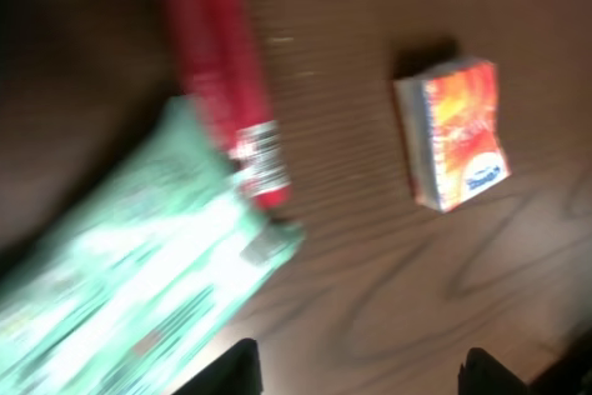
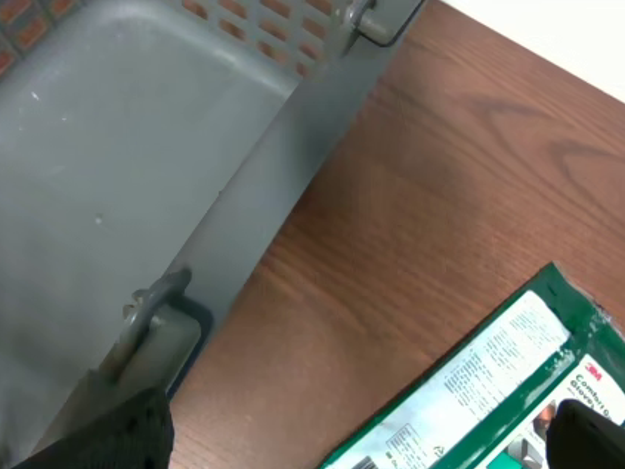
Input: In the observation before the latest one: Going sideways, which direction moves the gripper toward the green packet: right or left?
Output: left
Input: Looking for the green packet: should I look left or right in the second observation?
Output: right
